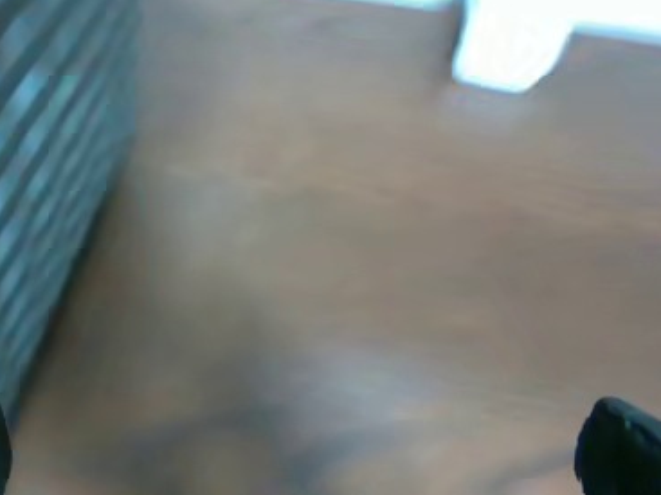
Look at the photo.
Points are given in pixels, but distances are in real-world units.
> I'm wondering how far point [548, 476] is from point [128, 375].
I'd say 10.0 in.
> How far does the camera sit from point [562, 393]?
Approximately 15.6 in.
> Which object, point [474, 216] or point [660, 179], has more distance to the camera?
It's point [660, 179].
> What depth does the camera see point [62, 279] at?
It's roughly 14.0 in from the lens.
